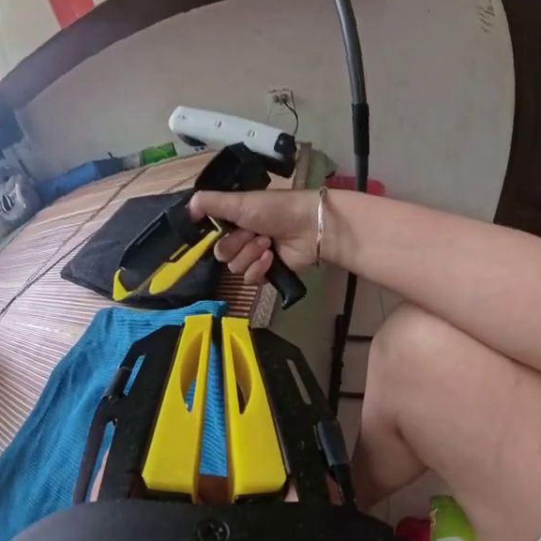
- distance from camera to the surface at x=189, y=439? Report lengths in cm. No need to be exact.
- 6 cm
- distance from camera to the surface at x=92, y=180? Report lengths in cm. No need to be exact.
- 128 cm
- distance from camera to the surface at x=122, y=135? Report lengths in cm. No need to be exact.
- 135 cm
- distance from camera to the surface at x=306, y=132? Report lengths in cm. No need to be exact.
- 127 cm
